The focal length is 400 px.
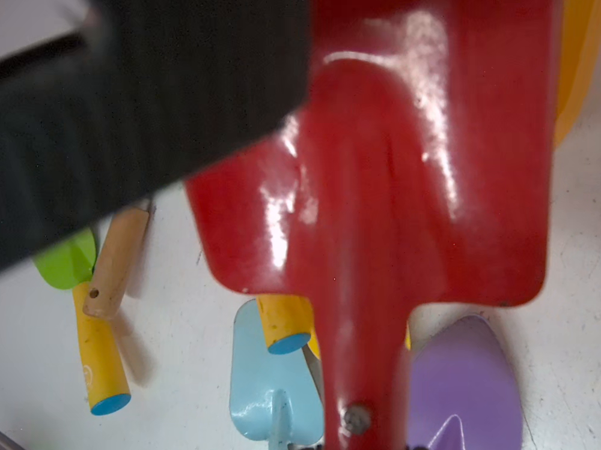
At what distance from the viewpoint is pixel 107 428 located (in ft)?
1.179

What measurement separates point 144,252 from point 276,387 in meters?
0.154

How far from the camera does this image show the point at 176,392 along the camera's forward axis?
1.058ft

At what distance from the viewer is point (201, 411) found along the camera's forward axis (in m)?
0.310

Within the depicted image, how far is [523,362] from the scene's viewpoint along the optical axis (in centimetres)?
19.7

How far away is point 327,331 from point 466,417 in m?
0.158

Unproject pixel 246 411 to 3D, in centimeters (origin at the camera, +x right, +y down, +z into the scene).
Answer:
(-3.3, 11.6, 27.4)

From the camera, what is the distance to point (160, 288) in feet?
1.099

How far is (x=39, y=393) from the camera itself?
40.6 centimetres

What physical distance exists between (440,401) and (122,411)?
0.265 m

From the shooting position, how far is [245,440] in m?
0.288

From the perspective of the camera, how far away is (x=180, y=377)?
1.054ft

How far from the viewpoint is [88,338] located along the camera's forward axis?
331 millimetres

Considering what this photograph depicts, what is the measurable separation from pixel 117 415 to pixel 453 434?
0.274m

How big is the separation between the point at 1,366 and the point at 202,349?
24.7cm

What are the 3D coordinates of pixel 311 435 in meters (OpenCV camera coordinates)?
(0.009, 0.125, 0.253)

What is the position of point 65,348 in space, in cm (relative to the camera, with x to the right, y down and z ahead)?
(-19.8, 10.2, 39.0)

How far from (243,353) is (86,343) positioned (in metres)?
0.132
